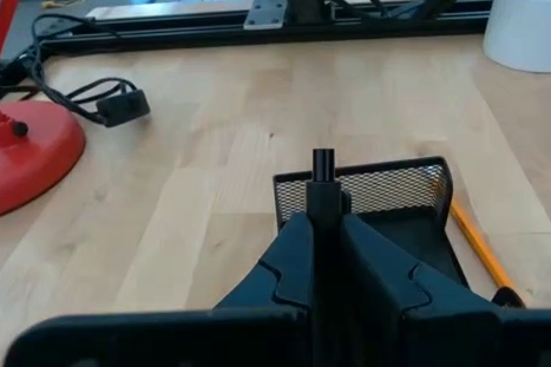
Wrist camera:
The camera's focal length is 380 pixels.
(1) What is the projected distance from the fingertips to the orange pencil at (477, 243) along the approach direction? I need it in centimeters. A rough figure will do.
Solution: 11cm
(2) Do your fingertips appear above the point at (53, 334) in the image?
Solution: yes
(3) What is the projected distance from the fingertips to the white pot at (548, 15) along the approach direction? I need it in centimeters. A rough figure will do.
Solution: 28cm
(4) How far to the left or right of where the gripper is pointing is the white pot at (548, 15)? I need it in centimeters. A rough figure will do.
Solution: right: 23cm
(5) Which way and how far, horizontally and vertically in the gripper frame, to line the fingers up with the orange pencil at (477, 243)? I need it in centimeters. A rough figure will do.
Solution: right: 11cm, down: 7cm
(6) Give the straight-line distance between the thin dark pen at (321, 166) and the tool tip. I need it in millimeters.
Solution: 18mm
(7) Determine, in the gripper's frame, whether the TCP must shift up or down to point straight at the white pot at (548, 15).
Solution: up
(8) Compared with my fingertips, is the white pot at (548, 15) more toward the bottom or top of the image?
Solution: top
